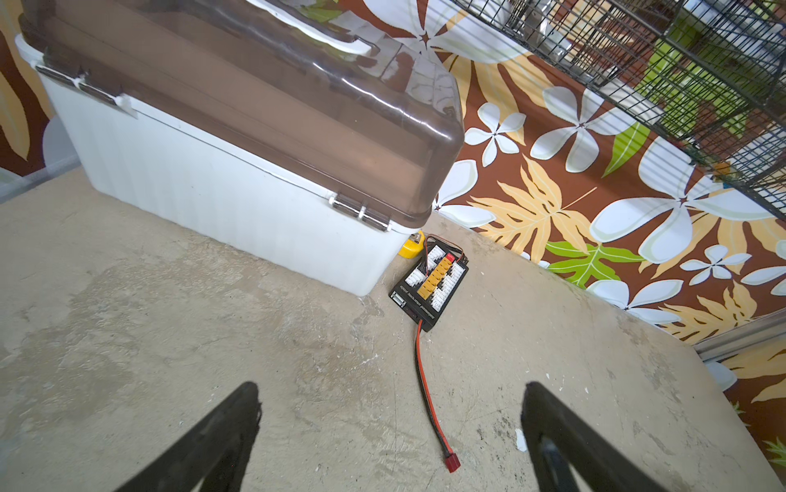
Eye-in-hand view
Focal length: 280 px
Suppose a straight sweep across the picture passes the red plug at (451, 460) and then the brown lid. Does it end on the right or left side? left
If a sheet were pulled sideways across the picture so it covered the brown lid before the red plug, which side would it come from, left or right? left
